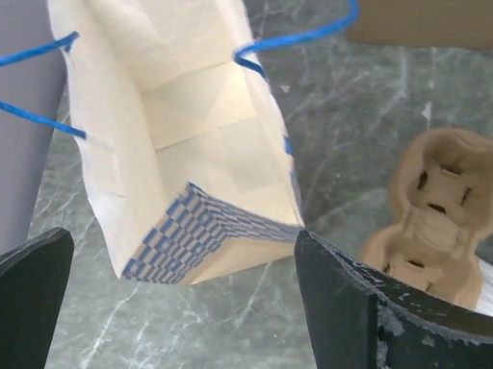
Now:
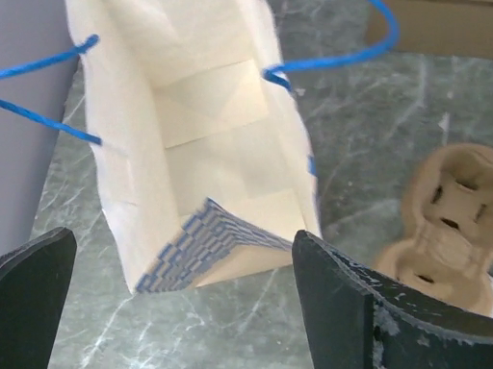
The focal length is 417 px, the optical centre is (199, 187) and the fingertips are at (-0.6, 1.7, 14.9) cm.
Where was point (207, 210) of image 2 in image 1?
[190, 196]
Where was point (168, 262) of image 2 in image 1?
[154, 249]
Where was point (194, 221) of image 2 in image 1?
[178, 206]
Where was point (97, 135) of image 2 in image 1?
[81, 128]
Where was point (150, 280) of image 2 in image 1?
[137, 266]
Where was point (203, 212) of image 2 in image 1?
[186, 197]
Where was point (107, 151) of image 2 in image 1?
[92, 144]
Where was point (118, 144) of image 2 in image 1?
[104, 138]
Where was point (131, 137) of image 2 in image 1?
[117, 132]
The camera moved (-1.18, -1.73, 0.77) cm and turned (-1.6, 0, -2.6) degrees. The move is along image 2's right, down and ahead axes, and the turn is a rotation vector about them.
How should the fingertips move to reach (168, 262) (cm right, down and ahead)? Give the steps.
In image 1: (154, 249)
Lens distortion: small
Corrected for the turn = (154, 249) rotated by (1.6, 0, 2.6) degrees = (152, 235)
Disparity in y = 235 - 262 = -27 px
Pixels from centre = 235 - 187 = 48 px
Depth = (focal length · move down - pixels from centre · move ahead) / disparity = (417 · (-1.73) - 48 · 0.77) / (-27) = (-721.41 - 36.96) / (-27) = -758.37 / (-27) = 28.1 cm
Right of the camera = (x - centre x) · depth / focal length = (168 - 199) · 28.1 / 417 = -2.1 cm
Down from the camera = (y - centre y) · depth / focal length = (262 - 187) · 28.1 / 417 = 5.1 cm
Offset = (right, down, depth) - fingertips = (-2.1, 5.1, 28.1) - (-0.6, 1.7, 14.9) = (-1.5, 3.4, 13.2) cm
Between the fingers? no
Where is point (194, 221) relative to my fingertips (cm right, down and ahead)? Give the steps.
In image 1: (178, 206)
Lens distortion: small
Corrected for the turn = (178, 206) rotated by (1.6, 0, 2.6) degrees = (177, 193)
Disparity in y = 193 - 221 = -28 px
Pixels from centre = 193 - 187 = 6 px
Depth = (focal length · move down - pixels from centre · move ahead) / disparity = (417 · (-1.73) - 6 · 0.77) / (-28) = (-721.41 - 4.62) / (-28) = -726.03 / (-28) = 25.9 cm
Right of the camera = (x - centre x) · depth / focal length = (194 - 199) · 25.9 / 417 = -0.3 cm
Down from the camera = (y - centre y) · depth / focal length = (221 - 187) · 25.9 / 417 = 2.1 cm
Offset = (right, down, depth) - fingertips = (-0.3, 2.1, 25.9) - (-0.6, 1.7, 14.9) = (0.3, 0.4, 11.0) cm
Between the fingers? no
